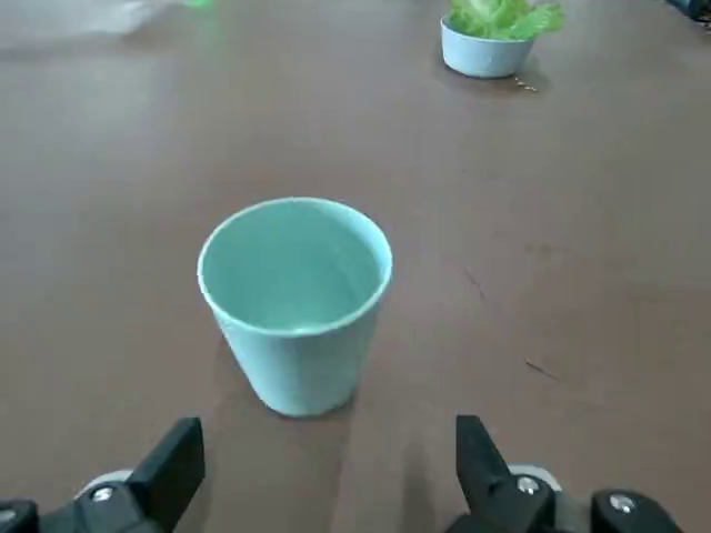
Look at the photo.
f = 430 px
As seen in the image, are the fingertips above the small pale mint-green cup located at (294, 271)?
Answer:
no
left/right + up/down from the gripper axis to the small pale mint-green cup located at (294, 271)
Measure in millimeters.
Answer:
23 millimeters to the left, 45 millimeters up
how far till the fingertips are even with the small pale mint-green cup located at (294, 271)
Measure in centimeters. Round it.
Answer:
7 centimeters
